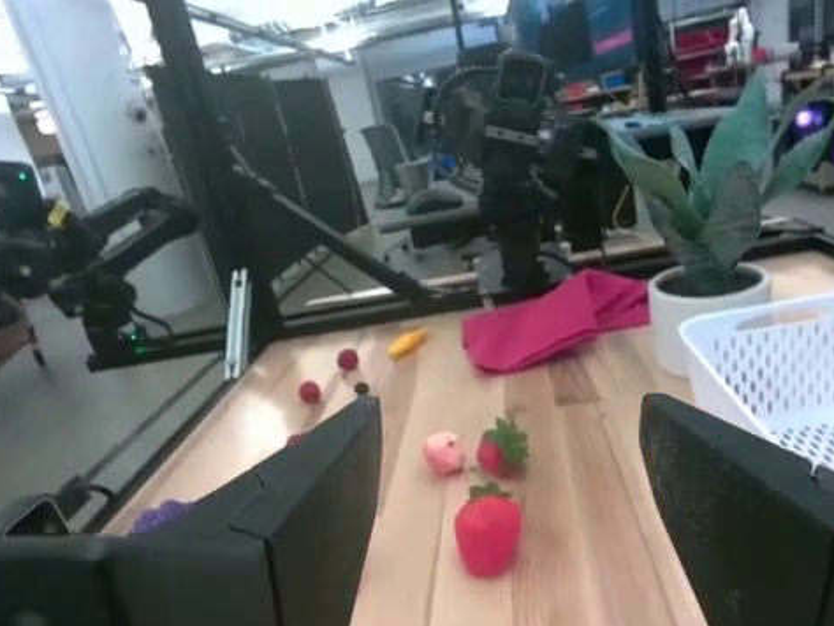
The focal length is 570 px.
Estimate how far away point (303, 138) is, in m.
4.871
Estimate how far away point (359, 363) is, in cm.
66.2
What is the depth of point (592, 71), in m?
1.108
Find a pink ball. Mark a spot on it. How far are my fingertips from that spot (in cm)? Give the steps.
Where the fingertips would meet: at (512, 415), depth: about 10.9 cm
Pink ball: at (442, 444), depth: about 41.9 cm
Ahead = object depth - fingertip depth = 41.9 - 10.9 = 31.0 cm
Right of the fingertips: about -2.2 cm
Down from the fingertips: about 7.4 cm
Total distance = sqrt(ahead^2 + right^2 + down^2) = sqrt(31.0^2 + (-2.2)^2 + 7.4^2) = 31.9 cm
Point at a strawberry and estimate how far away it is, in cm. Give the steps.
Position in the image: (488, 517)
Edge pixels: (454, 530), (519, 530)
Size in pixels = 519 - 454 = 65 px
Physical size: about 3.7 cm
Depth = focal length * physical size / size in pixels = 570 * 3.7 / 65 = 32.4 cm
